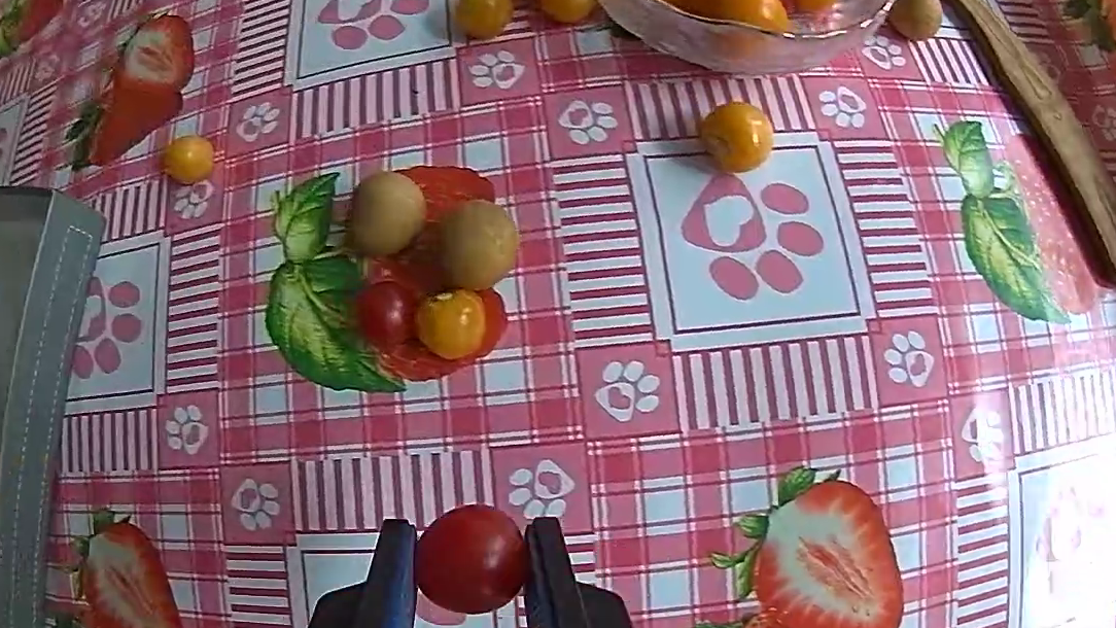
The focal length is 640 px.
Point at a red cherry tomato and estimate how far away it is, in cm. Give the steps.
Location: (469, 559)
Edge pixels: (471, 504), (471, 615)
Size in the image = 615 - 504 = 111 px
True size ≈ 2.1 cm
Depth = focal length * true size / size in the image = 640 * 2.1 / 111 = 12.1 cm
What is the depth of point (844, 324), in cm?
18.0
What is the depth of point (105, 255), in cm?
24.3
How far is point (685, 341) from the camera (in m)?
0.192
